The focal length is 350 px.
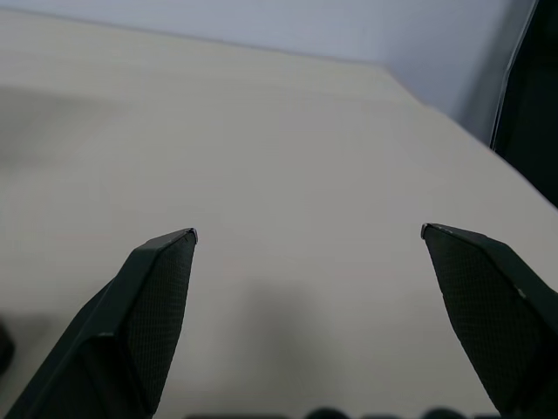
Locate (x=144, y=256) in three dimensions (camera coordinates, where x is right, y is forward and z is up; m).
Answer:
(-0.028, 0.075, -0.010)

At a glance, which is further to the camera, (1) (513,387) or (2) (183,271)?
(2) (183,271)

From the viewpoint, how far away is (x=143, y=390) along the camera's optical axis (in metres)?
0.067

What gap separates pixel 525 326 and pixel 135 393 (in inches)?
2.98

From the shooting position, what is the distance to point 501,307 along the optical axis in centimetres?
7.0

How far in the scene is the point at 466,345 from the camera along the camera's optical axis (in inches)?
3.24

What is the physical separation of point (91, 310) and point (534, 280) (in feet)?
0.281

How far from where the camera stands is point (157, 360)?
73 millimetres

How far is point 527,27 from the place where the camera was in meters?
0.656

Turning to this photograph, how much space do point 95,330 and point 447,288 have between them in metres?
0.084

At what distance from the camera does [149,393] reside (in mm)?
69

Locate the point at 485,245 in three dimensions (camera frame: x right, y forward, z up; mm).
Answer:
(47, 77, -8)

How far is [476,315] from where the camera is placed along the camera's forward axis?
79mm

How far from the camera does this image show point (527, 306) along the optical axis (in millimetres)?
63

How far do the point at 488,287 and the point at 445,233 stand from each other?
0.021 metres

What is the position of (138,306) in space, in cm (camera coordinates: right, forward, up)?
(-2.6, 6.5, -1.8)

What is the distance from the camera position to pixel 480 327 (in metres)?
0.077

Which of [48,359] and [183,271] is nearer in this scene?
[48,359]

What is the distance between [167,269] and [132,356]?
0.070 feet
